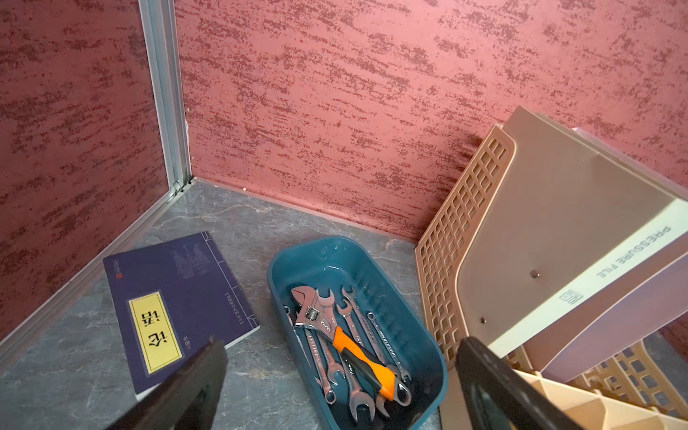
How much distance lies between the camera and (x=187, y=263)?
13.94 inches

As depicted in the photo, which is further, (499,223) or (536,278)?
(499,223)

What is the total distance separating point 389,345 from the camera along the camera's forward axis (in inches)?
14.03

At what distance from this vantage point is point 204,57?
412 mm

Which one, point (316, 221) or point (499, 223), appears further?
point (316, 221)

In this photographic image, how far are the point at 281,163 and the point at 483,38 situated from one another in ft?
1.322

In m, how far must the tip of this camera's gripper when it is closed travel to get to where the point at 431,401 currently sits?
0.248

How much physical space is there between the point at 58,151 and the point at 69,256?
0.142m

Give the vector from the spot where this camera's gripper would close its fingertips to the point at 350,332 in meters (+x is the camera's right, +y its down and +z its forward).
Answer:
(0.013, 0.116, 0.262)

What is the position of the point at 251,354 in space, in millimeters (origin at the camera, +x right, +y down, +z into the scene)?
(-114, 166, 303)

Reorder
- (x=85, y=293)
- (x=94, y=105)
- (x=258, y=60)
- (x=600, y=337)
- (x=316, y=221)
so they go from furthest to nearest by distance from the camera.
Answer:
1. (x=316, y=221)
2. (x=258, y=60)
3. (x=94, y=105)
4. (x=85, y=293)
5. (x=600, y=337)

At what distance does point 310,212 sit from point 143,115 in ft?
1.099

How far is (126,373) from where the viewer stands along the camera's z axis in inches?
10.02

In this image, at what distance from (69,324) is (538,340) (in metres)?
0.541

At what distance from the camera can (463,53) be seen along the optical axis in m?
0.381

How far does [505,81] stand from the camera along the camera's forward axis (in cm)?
39.7

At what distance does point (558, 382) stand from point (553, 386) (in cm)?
3.3

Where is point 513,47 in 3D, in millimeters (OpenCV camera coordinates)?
(265, -239, 372)

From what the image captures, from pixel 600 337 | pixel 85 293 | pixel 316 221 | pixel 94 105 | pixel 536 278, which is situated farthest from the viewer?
pixel 316 221

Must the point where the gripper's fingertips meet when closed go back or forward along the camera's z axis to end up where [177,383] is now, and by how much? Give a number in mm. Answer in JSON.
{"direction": "back", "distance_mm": 24}

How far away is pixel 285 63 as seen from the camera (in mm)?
407

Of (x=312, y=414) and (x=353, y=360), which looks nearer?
(x=312, y=414)

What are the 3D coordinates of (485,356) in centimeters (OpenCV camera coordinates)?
(4.7, 4.5, 8.0)

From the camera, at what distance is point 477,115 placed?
42.9cm

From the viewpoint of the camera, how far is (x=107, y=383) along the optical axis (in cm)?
24.5

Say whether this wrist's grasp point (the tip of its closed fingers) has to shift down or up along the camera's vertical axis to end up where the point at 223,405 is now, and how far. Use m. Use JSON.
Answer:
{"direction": "down", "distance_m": 0.144}

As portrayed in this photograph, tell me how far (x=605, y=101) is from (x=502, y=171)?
26.6cm
